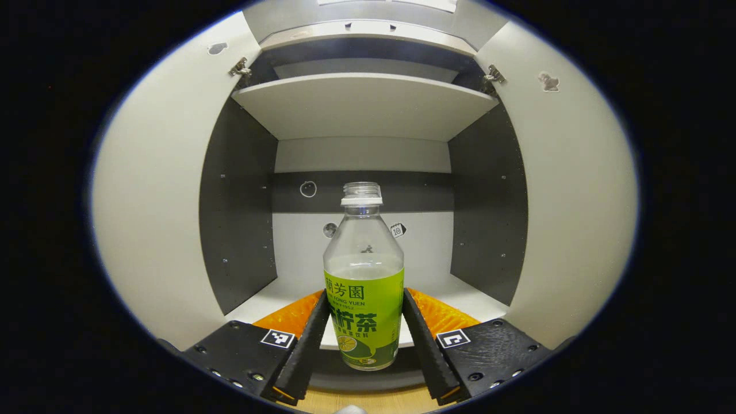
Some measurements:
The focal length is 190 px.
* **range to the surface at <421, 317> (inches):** 3.7
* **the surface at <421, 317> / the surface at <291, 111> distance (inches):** 15.8
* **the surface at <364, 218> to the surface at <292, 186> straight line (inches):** 14.0
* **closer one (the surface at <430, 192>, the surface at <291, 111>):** surface at <291, 111>
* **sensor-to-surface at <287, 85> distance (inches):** 8.2
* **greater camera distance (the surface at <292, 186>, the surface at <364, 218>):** surface at <292, 186>
